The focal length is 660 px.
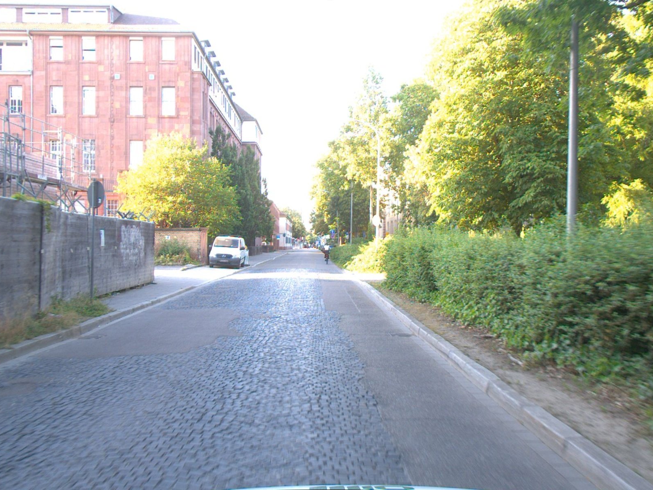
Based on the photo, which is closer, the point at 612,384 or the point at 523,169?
the point at 612,384

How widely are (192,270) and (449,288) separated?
25564mm

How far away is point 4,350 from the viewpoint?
9730 millimetres

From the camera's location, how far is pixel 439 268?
655 inches

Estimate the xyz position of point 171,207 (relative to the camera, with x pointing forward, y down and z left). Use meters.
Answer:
(42.09, -2.29, 9.89)

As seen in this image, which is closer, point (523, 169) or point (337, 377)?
point (337, 377)

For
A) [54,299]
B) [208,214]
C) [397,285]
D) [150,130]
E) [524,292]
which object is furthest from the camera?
[150,130]

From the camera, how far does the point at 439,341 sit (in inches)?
419

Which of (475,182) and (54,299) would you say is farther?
(475,182)

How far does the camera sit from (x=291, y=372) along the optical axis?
8.64 metres

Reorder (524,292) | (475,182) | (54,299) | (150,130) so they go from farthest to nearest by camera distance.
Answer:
(150,130) > (475,182) > (54,299) > (524,292)

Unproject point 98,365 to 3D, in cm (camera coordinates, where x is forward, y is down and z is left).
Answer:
(926, 161, 321)

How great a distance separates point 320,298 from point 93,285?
6.69 meters

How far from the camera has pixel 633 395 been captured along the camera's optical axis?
6.29 metres

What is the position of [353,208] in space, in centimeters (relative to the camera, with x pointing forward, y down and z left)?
(6655, -357, -269)

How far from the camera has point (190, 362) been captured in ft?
30.3

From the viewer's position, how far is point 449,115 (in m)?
25.9

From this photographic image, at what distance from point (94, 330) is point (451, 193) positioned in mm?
14913

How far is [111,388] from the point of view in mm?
7587

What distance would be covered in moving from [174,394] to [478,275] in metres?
6.62

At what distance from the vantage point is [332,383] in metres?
7.86

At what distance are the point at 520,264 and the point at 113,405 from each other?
5998mm

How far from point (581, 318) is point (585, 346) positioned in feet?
1.13
